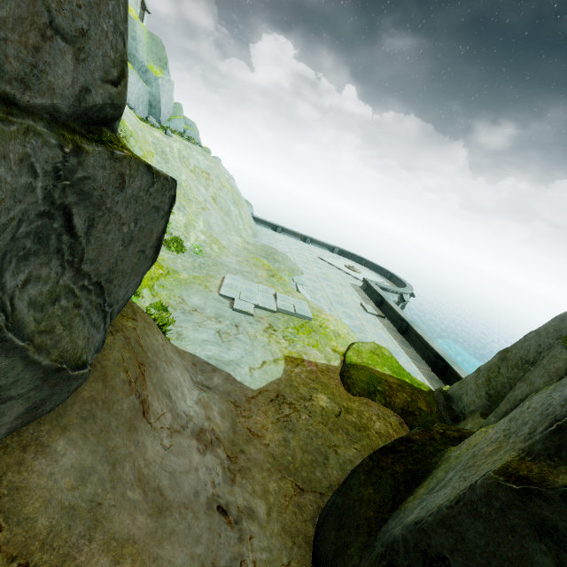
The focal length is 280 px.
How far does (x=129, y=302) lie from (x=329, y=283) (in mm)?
17692

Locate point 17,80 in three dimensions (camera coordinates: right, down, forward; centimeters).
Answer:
(-118, -90, 126)

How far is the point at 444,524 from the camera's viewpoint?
2893 mm

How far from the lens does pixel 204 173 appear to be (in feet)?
75.3

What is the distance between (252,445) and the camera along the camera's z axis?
18.0ft

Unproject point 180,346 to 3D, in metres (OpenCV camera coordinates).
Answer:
(-2.71, 1.66, 7.44)

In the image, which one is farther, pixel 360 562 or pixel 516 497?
pixel 360 562

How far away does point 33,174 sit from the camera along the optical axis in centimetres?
146

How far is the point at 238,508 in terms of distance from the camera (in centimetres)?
415

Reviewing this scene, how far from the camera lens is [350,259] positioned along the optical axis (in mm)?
34844

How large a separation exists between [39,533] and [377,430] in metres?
7.03

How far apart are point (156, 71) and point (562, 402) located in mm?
32236

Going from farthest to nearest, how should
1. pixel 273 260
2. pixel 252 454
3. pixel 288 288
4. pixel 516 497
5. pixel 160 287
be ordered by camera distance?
pixel 273 260 > pixel 288 288 > pixel 160 287 > pixel 252 454 > pixel 516 497

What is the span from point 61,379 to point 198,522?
9.17 ft

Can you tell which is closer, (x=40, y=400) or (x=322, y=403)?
(x=40, y=400)

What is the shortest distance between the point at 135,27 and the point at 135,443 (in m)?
31.0

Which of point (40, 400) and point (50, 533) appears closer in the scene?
point (40, 400)

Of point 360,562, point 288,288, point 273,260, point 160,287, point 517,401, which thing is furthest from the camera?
point 273,260

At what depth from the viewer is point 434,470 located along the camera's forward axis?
435 cm

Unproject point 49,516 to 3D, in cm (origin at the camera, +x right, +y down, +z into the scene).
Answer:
(-188, 187, 228)

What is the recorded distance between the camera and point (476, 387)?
861 centimetres

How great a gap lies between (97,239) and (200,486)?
143 inches

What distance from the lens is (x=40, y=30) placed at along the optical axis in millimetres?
1293
